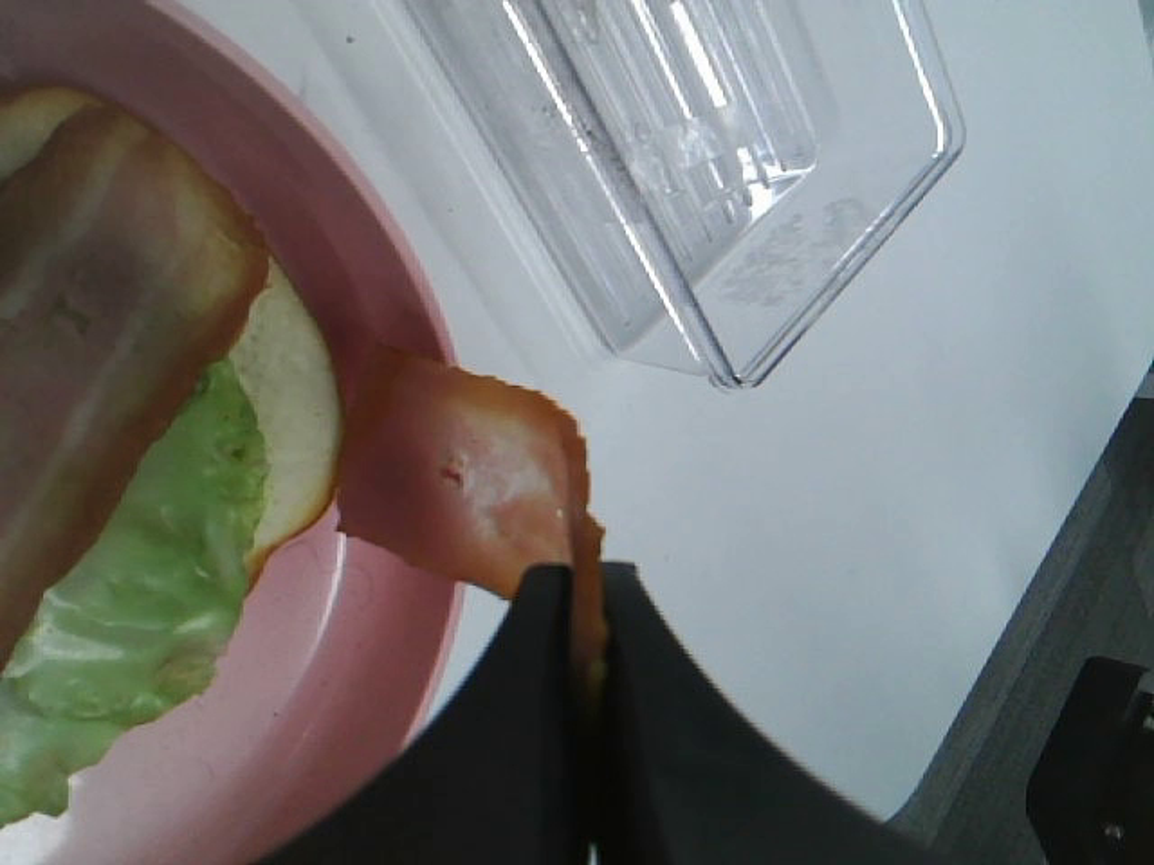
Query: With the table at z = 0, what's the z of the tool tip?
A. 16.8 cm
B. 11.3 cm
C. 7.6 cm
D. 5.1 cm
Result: B
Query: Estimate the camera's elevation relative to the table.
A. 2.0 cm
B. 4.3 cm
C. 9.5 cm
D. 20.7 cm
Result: D
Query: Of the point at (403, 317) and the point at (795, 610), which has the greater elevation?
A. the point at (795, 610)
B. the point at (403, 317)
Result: B
